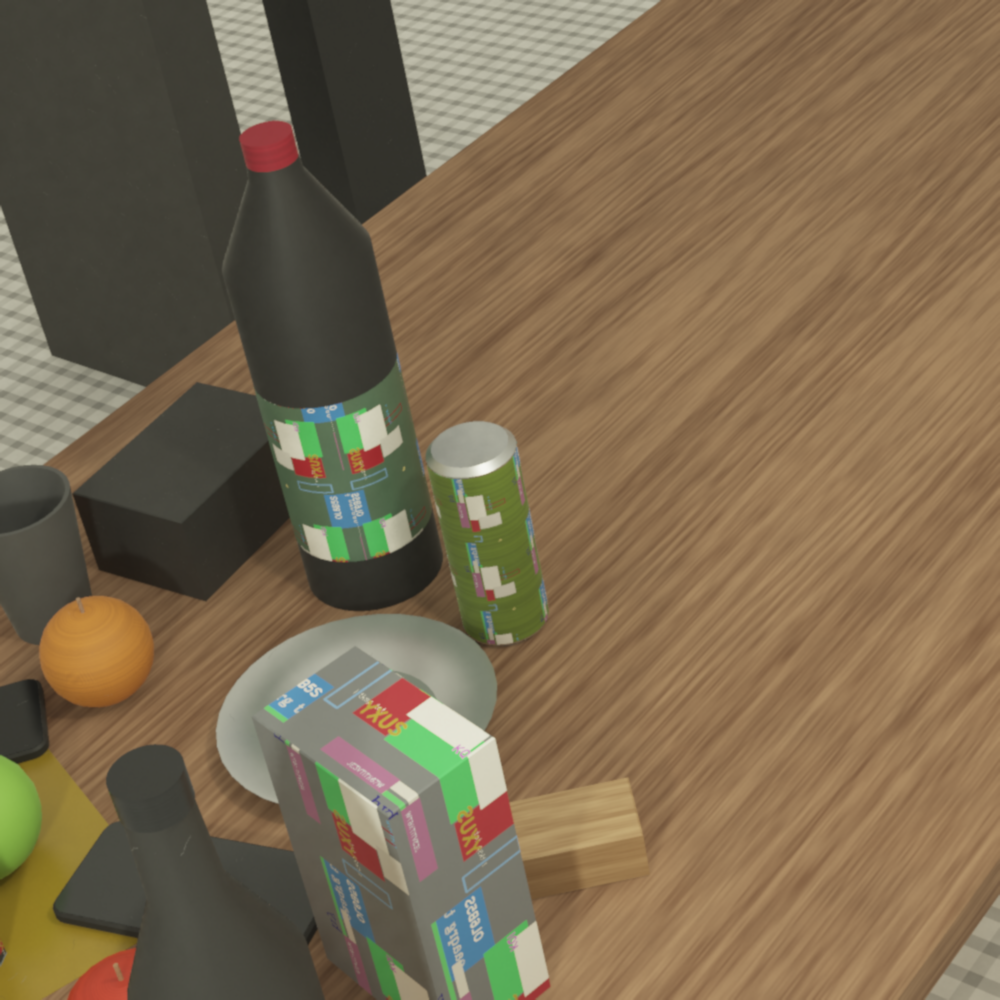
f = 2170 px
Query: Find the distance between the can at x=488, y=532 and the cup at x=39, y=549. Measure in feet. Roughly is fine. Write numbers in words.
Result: One foot.
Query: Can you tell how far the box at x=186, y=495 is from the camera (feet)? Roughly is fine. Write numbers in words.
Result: Four feet.
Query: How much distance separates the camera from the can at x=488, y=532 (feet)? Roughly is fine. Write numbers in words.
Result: Four feet.
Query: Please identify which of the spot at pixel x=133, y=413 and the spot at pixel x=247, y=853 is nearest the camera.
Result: The spot at pixel x=247, y=853.
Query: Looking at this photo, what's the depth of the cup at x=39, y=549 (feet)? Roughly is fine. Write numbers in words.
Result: Four feet.
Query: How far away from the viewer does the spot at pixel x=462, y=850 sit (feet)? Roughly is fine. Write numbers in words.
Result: Three feet.
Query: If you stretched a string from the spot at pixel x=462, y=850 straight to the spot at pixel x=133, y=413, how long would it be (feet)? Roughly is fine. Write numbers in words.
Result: Two feet.
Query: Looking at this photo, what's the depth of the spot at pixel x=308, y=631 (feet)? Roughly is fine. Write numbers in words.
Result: Four feet.
